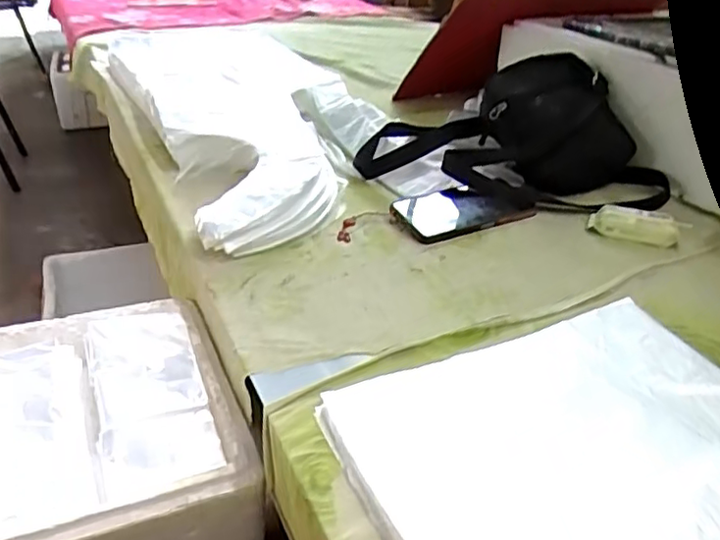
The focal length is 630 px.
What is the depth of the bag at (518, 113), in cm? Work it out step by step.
Edge pixels: (360, 174), (666, 174)
Physical span ~ 39.4 cm
Apparent span = 666 - 360 = 306 px
Distance = focal length * physical span / apparent span = 630 * 39.4 / 306 = 81.1 cm
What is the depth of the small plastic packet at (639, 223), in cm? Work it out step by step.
Edge pixels: (589, 217), (679, 233)
Physical span ~ 10.2 cm
Apparent span = sqrt((679 - 589)**2 + (233 - 217)**2) = 91 px
Distance = focal length * physical span / apparent span = 630 * 10.2 / 91 = 70.6 cm
